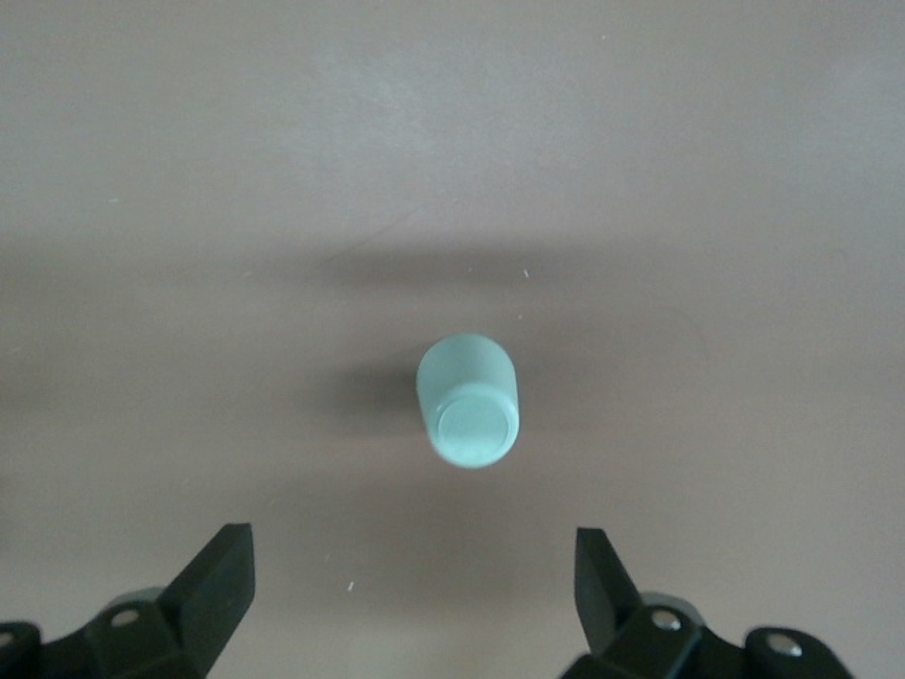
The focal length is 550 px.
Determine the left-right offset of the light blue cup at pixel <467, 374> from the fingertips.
2.0 centimetres to the right
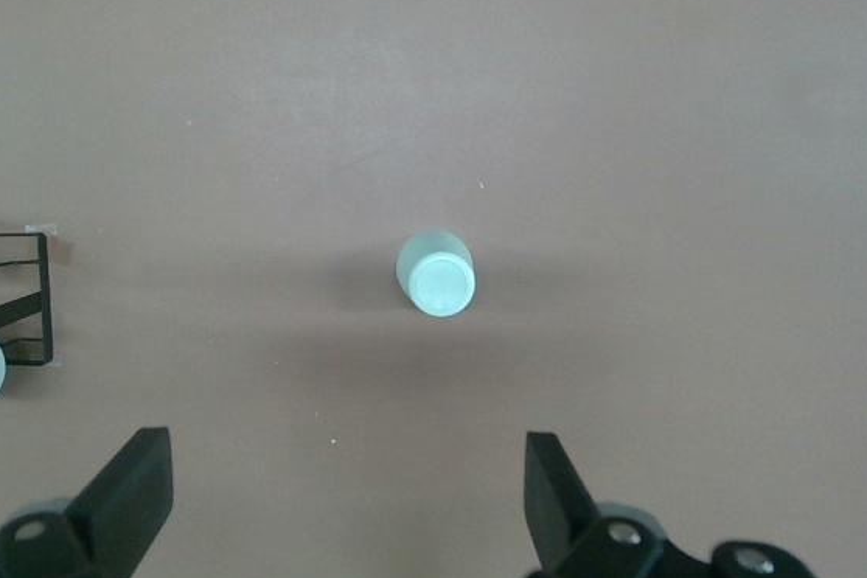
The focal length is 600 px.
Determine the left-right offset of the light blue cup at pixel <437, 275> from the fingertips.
5.0 centimetres to the right
